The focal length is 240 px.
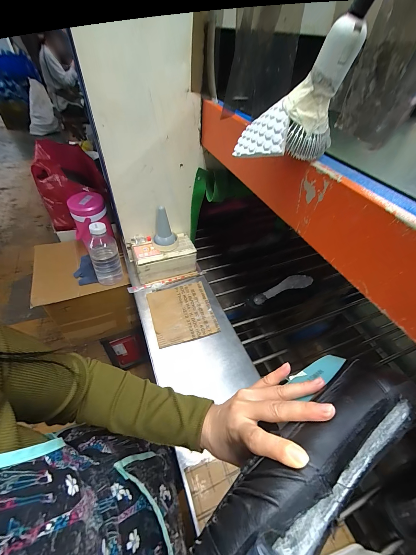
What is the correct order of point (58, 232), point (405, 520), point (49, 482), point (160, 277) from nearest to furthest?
point (49, 482)
point (405, 520)
point (160, 277)
point (58, 232)

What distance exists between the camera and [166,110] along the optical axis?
654mm

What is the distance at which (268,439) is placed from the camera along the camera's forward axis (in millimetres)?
187

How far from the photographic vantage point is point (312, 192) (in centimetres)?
32.9

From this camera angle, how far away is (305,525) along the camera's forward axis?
0.165m

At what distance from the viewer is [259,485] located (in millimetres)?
170

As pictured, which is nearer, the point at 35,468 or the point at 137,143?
the point at 35,468

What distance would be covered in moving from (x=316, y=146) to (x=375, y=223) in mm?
128

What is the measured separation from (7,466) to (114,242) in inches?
29.25

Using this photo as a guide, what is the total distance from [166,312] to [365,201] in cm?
56.0

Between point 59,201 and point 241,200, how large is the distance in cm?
76.0

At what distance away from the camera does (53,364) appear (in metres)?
0.250

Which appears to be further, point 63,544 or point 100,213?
point 100,213

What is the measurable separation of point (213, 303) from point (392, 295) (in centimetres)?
52.3

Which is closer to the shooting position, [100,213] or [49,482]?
[49,482]

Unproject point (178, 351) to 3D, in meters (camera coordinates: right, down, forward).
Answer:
(-0.078, 0.195, 0.622)

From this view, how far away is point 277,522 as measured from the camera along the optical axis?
151 millimetres

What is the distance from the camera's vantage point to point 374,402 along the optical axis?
8.03 inches

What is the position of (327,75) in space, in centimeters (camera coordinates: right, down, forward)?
(13.0, -21.8, 25.5)

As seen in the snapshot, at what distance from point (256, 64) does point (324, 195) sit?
0.728ft

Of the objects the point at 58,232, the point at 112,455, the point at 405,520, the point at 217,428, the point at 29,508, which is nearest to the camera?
the point at 29,508

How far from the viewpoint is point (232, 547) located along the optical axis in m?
0.148

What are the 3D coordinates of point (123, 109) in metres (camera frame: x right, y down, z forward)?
(-0.164, -0.326, 0.457)
